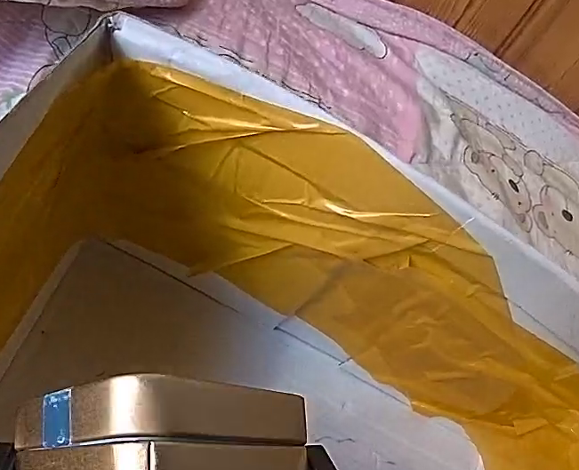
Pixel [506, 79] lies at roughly 40.4 centimetres from the camera.
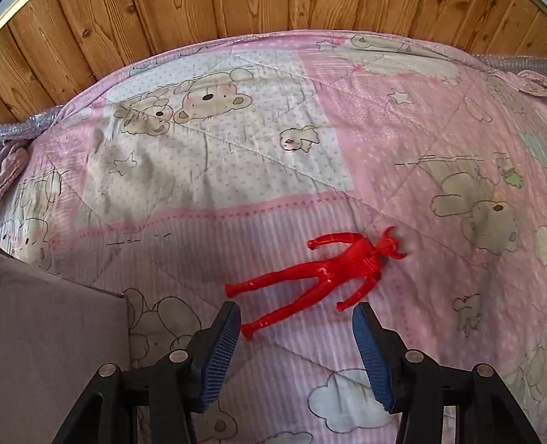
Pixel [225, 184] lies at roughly 19.3 centimetres from the camera.
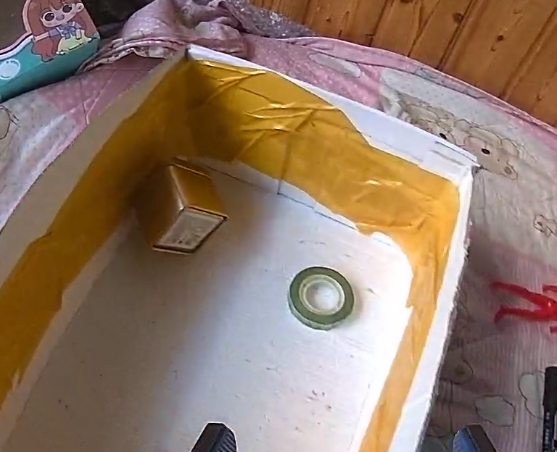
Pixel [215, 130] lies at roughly 36.0 centimetres from the camera.
